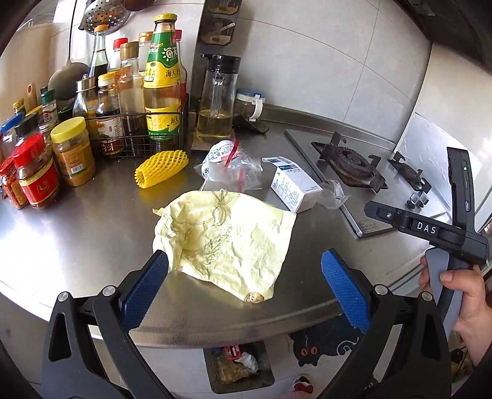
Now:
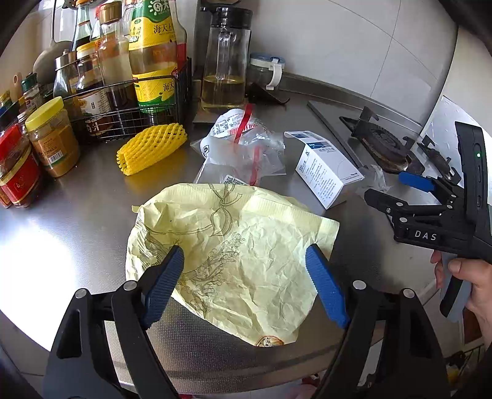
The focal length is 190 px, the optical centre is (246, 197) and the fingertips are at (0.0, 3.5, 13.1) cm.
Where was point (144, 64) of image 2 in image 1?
[156, 100]
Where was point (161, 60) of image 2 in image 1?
[167, 96]
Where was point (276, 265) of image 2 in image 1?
[255, 242]
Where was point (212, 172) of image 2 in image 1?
[211, 186]
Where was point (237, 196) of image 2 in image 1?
[229, 199]
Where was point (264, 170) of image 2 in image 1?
[246, 186]
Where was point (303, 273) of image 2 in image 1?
[274, 248]
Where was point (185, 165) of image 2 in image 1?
[187, 183]
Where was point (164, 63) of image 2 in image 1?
[169, 99]
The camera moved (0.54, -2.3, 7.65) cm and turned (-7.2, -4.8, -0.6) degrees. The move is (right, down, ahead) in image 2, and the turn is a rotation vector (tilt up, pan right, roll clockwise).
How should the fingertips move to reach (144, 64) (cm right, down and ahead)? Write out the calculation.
Same point in image 1: (156, 100)
Lens distortion: too large to triangulate
Depth ≈ 17.1 cm
Right of the camera ≈ -13.0 cm
Down from the camera ≈ -16.9 cm
Offset = (right, down, depth) - fingertips = (-13.0, -16.9, 17.1) - (0.0, 3.5, 13.1) = (-13.0, -20.4, 4.0) cm
Between the fingers? no
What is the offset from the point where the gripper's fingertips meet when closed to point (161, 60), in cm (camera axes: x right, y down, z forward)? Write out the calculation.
Same point in image 1: (167, 96)
Lens distortion: too large to triangulate
Depth ≈ 17.8 cm
Right of the camera ≈ -10.9 cm
Down from the camera ≈ -17.6 cm
Offset = (right, down, depth) - fingertips = (-10.9, -17.6, 17.8) - (0.0, 3.5, 13.1) = (-10.9, -21.1, 4.7) cm
Between the fingers? no
